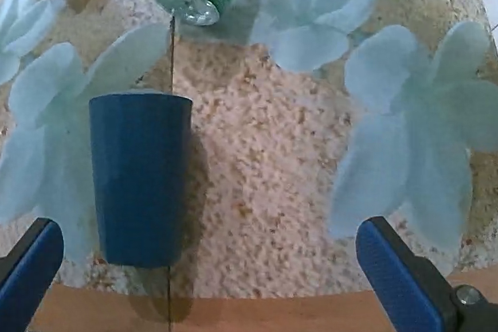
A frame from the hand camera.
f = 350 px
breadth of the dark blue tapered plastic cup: 6 cm
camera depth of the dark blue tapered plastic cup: 22 cm
